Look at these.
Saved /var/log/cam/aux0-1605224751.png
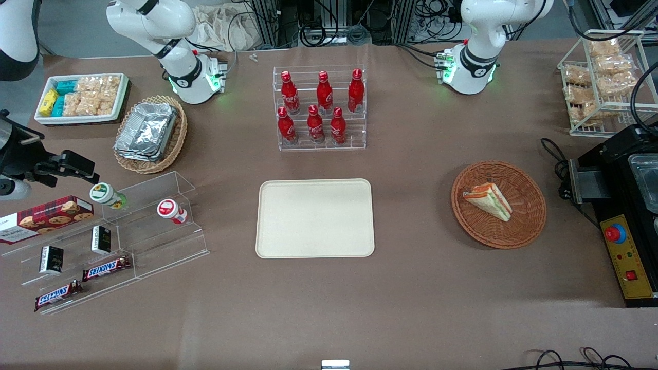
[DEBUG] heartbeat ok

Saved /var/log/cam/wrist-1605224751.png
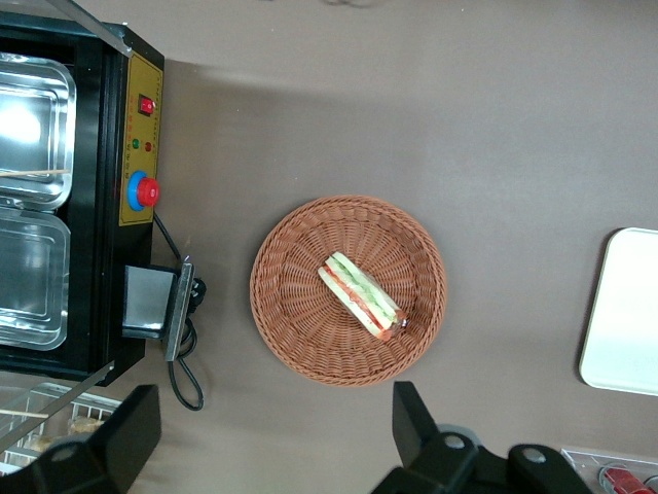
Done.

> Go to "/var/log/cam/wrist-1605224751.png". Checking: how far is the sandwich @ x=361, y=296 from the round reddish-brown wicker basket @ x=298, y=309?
approx. 0.133 metres
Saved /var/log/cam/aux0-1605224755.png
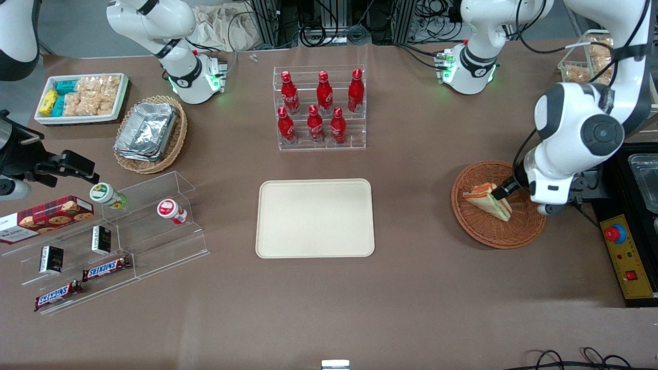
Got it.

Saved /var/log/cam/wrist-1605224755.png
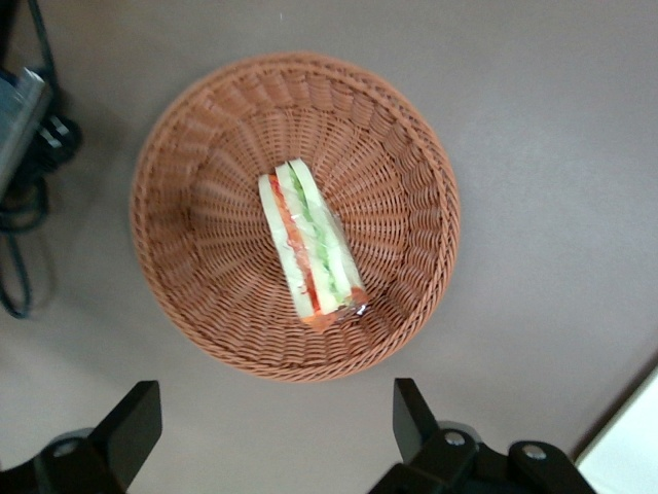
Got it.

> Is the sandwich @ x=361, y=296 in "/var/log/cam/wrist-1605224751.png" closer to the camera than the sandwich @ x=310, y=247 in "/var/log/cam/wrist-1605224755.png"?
no
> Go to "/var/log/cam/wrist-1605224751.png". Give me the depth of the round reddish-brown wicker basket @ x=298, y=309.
approx. 0.645 metres
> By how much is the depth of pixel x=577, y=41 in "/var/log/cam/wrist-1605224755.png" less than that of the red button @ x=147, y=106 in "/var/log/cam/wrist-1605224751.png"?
0.215 metres
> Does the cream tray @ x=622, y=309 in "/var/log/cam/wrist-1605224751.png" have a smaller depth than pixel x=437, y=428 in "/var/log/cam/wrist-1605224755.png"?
no
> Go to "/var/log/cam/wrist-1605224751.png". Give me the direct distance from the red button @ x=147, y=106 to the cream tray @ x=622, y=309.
approx. 0.787 metres
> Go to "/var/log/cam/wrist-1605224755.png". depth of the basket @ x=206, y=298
approx. 0.407 metres
